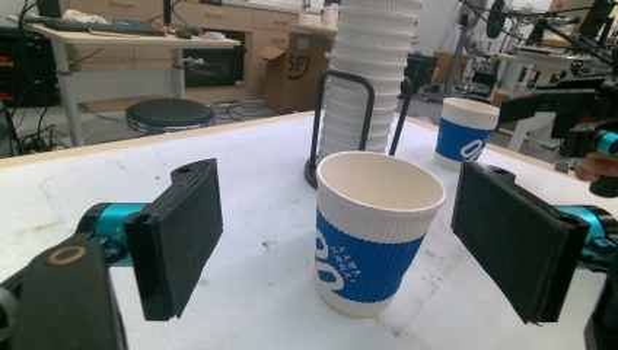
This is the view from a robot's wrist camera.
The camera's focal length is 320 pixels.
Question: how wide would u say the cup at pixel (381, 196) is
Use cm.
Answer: Somewhere near 6.3cm.

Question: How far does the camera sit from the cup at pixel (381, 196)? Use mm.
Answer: About 225mm.

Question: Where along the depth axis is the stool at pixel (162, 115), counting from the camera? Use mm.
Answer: Close to 1143mm.

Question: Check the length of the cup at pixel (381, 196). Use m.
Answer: It measures roughly 0.108m.

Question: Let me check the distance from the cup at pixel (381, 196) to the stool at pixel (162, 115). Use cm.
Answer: They're about 111.1cm apart.

